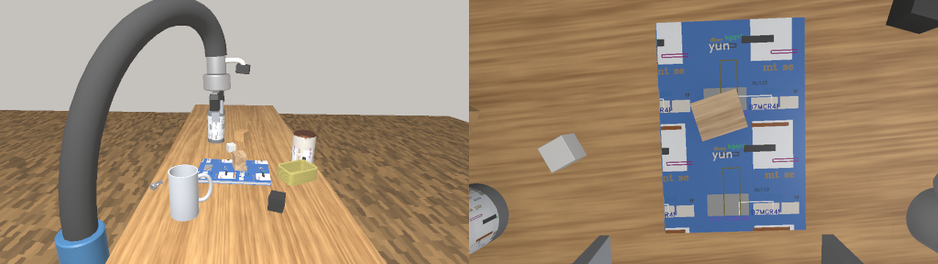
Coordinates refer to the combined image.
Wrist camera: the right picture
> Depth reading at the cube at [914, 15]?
26 cm.
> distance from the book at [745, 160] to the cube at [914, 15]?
21 cm.
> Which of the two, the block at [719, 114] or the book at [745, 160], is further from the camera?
The book.
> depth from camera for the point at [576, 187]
31 cm.
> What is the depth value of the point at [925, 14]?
26 cm.
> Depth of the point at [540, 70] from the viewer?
30 cm.
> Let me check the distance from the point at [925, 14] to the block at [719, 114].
21 cm.
